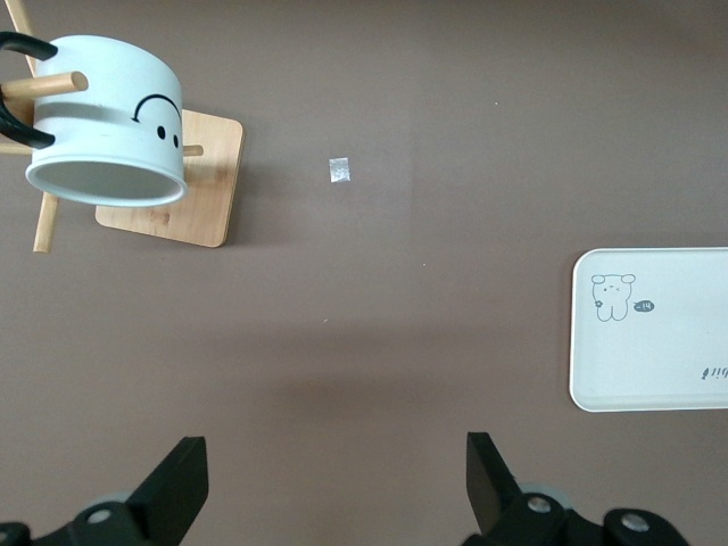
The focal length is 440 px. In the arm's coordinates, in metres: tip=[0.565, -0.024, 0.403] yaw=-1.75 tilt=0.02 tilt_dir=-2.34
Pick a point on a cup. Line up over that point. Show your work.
Cup: pixel (107, 141)
Where the gripper would land: (353, 293)
Gap right in the picture ≈ -0.143 m
Gap up in the picture ≈ 0.137 m
Picture right, in the arm's axes = (cos(yaw), sin(yaw)) = (cos(-1.75), sin(-1.75)) = (-0.178, -0.984)
Picture up, in the arm's axes = (-sin(yaw), cos(yaw)) = (0.984, -0.178)
Move = gap right × picture right + gap up × picture up = -0.143 × (-0.178, -0.984) + 0.137 × (0.984, -0.178) = (0.160, 0.116) m
Target = tip + move = (0.565, -0.024) + (0.160, 0.116) = (0.725, 0.092) m
Length of the move = √(0.160² + 0.116²) = 0.198 m
Already lined up (within 0.02 m)? 0.198 ≥ 0.02, so no
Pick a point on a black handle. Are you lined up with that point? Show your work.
Black handle: pixel (18, 42)
Where the gripper would land: (353, 293)
Gap right in the picture ≈ -0.184 m
Gap up in the picture ≈ 0.191 m
Picture right, in the arm's axes = (cos(yaw), sin(yaw)) = (cos(-1.75), sin(-1.75)) = (-0.178, -0.984)
Picture up, in the arm's axes = (-sin(yaw), cos(yaw)) = (0.984, -0.178)
Move = gap right × picture right + gap up × picture up = -0.184 × (-0.178, -0.984) + 0.191 × (0.984, -0.178) = (0.221, 0.147) m
Target = tip + move = (0.565, -0.024) + (0.221, 0.147) = (0.786, 0.123) m
Length of the move = √(0.221² + 0.147²) = 0.265 m
Lined up (within 0.02 m)? 0.265 ≥ 0.02, so no
